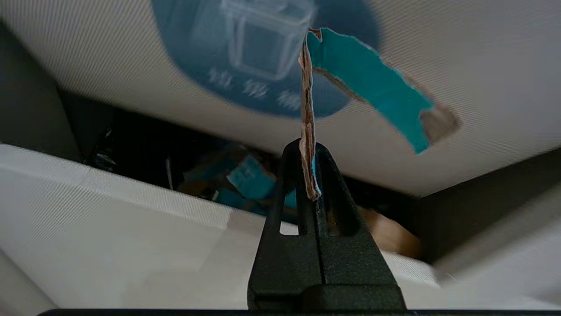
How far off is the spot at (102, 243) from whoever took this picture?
Approx. 199mm
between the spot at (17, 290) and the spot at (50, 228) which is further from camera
The spot at (17, 290)
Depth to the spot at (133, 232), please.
Approx. 185mm
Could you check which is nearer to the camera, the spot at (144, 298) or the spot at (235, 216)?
The spot at (235, 216)
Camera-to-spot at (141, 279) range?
Approx. 243mm
